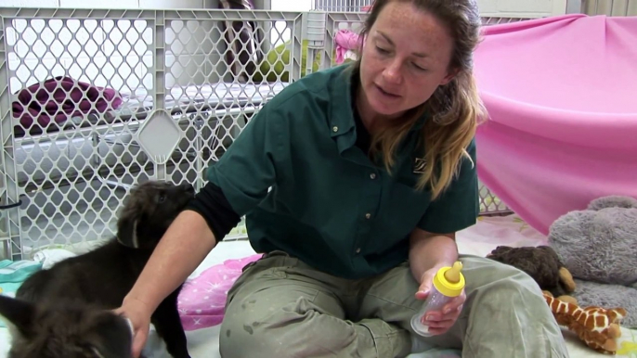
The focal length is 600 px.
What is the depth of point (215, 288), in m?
1.631
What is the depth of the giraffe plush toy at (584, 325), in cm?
139.9
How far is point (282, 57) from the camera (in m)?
2.092
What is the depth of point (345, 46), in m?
2.000
